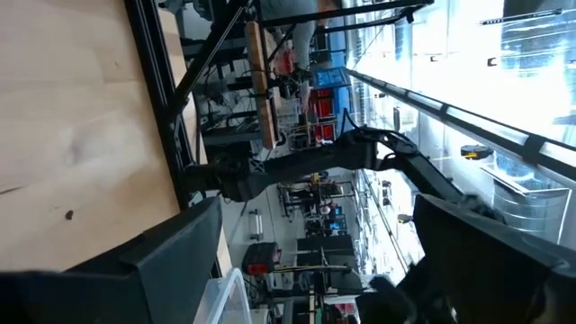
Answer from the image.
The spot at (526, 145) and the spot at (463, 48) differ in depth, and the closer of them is the spot at (526, 145).
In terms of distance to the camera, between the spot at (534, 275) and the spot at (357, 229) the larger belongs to the spot at (357, 229).
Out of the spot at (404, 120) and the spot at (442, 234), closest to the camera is the spot at (442, 234).
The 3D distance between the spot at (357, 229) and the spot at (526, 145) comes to 3.1 m.
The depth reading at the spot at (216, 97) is 2.7 m.
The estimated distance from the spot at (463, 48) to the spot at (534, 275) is 3.7 m.
